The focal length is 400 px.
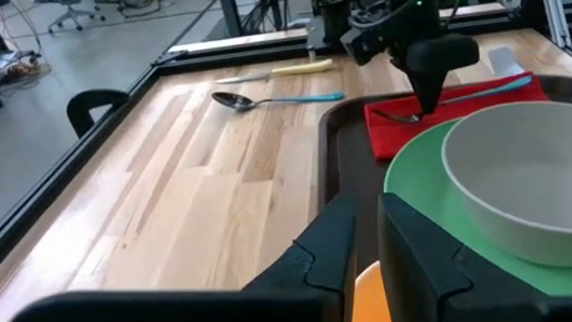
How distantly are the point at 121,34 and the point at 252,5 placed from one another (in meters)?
2.985

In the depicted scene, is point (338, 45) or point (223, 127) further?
point (338, 45)

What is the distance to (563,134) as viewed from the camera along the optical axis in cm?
35.0

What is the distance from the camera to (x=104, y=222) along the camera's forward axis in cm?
48.1

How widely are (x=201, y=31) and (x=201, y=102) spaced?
337.0 centimetres

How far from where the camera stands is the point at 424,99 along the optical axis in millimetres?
469

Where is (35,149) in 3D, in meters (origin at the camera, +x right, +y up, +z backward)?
(-1.536, 0.078, -2.679)

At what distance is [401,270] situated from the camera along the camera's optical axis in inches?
3.37

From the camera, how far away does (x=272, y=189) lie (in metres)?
0.469

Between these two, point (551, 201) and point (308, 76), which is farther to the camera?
point (308, 76)

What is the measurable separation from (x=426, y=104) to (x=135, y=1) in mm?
5579

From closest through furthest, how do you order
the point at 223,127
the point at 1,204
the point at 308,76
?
the point at 223,127, the point at 308,76, the point at 1,204

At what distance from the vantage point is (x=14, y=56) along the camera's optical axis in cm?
386.8

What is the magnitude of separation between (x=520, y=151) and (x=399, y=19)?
0.609ft

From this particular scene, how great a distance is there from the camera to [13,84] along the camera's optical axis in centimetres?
387.6

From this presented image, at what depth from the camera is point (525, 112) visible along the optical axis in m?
0.364

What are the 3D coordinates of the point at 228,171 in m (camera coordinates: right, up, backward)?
(-0.069, -0.013, -0.516)

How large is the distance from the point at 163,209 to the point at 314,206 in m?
0.176

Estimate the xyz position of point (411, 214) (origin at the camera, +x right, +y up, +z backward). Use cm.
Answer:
(2.9, -1.2, -9.1)

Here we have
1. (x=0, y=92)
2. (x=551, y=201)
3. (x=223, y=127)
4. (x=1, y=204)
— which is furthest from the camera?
(x=0, y=92)

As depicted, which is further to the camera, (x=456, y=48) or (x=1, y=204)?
(x=1, y=204)

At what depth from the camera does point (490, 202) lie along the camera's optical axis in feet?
1.184

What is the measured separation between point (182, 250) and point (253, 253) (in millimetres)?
75
